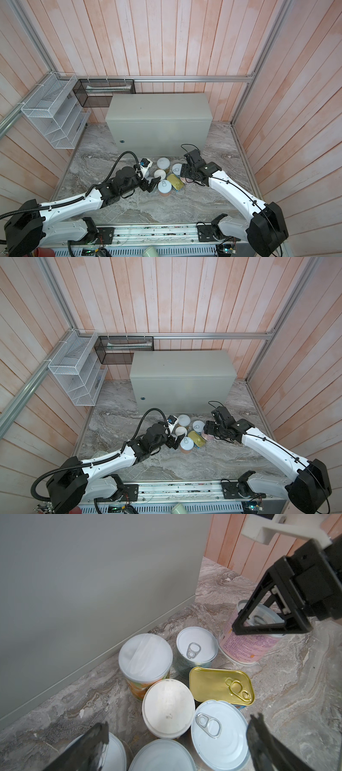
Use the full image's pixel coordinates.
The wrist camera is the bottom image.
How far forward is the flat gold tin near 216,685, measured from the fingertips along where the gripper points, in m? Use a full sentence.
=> The forward offset of the flat gold tin near 216,685 from the gripper's fingertips along the approach axis is 0.12 m.
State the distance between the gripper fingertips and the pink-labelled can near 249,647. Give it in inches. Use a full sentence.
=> The separation between the fingertips and the pink-labelled can near 249,647 measures 6 in.
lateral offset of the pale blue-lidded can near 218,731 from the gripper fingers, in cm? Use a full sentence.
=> Compared with the fingertips, the pale blue-lidded can near 218,731 sits off to the side by 6 cm right.
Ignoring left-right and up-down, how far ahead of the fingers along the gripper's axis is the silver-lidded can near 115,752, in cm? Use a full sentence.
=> Counting only the direction the gripper points, the silver-lidded can near 115,752 is ahead of the jaw tips by 3 cm.
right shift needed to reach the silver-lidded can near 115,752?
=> No.
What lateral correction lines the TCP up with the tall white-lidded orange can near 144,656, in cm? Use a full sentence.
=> The off-center distance of the tall white-lidded orange can near 144,656 from the gripper centerline is 4 cm left.
